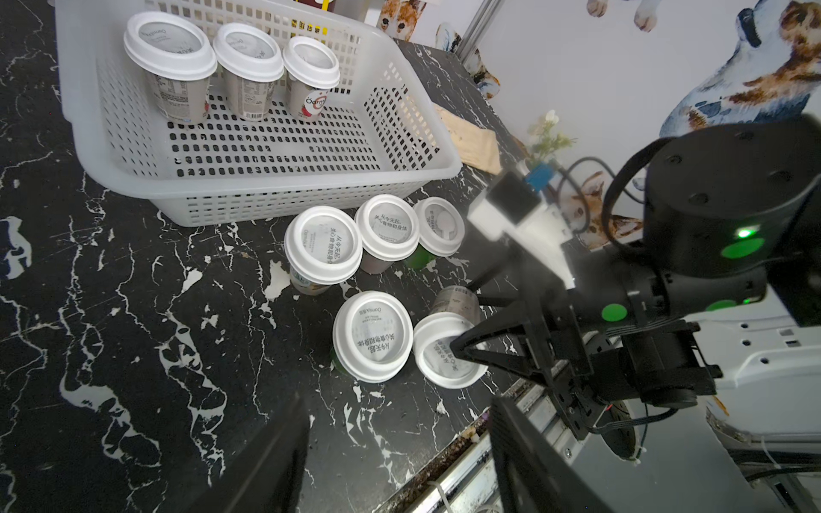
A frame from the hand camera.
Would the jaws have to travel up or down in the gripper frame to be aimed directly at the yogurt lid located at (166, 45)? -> Move up.
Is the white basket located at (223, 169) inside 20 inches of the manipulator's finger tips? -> yes
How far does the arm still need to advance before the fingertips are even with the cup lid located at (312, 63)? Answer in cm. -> Around 37.0 centimetres to go.
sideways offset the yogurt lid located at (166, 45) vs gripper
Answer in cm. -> Maybe 22.9 centimetres left.
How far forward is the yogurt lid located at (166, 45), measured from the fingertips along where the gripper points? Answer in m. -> Around 0.272 metres to go.
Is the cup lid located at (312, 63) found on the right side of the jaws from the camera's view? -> no
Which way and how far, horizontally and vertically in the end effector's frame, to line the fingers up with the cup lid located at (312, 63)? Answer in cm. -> Move 11.4 centimetres left and 12.2 centimetres up.
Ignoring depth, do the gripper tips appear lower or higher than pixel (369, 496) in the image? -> The gripper tips are higher in the image.
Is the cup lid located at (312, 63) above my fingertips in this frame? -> Yes.
